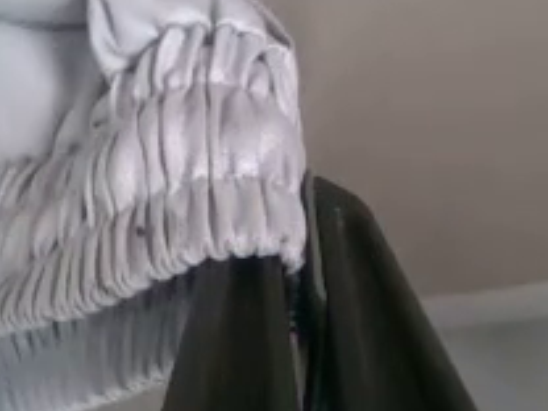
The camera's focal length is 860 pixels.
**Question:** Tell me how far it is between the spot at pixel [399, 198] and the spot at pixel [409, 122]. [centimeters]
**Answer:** 10 centimeters.

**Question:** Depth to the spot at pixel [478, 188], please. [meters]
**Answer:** 1.03 meters.

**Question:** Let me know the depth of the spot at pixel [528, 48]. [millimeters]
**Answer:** 1018 millimeters.

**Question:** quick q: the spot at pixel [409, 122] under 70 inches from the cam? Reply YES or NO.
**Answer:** YES.

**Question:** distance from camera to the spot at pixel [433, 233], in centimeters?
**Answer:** 106 centimeters.

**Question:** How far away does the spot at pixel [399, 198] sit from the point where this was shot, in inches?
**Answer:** 43 inches.

